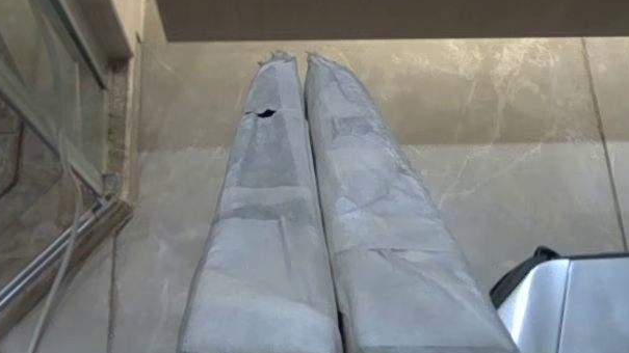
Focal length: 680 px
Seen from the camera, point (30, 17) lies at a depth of 47.8cm.
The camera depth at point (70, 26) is 58.1cm.
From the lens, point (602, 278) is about 51.8cm away.
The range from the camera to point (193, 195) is 73.6cm.
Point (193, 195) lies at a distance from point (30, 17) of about 30.6cm.
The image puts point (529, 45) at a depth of 82.2cm.
